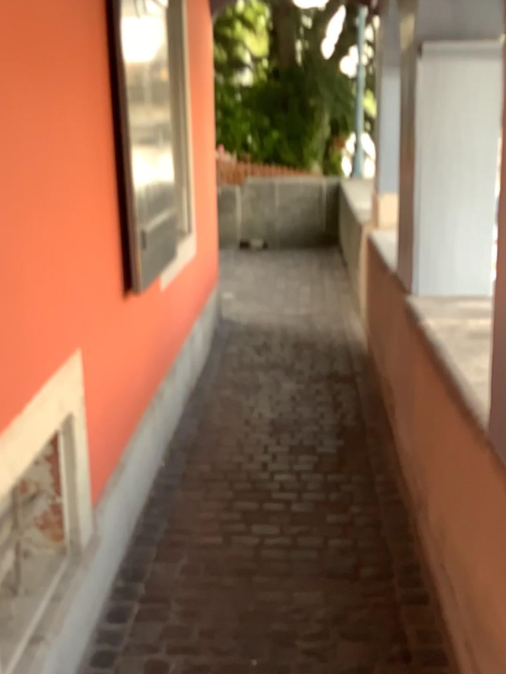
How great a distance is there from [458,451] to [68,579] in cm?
110

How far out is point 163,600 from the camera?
2.63m

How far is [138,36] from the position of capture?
10.5 ft

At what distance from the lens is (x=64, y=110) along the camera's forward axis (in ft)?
7.68

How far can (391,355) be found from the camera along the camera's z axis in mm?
3707

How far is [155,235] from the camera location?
11.2 feet

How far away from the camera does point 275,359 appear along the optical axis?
4990mm

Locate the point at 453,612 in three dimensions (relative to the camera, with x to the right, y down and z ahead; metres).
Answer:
(0.53, 0.72, 2.29)

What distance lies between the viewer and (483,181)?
10.4 ft

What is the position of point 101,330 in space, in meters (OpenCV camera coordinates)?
(-0.47, -0.02, 2.74)

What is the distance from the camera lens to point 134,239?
3134 mm

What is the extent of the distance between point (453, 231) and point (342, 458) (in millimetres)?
1042

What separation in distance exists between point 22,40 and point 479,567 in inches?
61.8

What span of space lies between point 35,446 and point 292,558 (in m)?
1.09

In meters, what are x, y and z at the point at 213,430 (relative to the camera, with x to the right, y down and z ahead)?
(-0.18, 0.42, 3.97)

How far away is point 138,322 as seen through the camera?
10.9ft
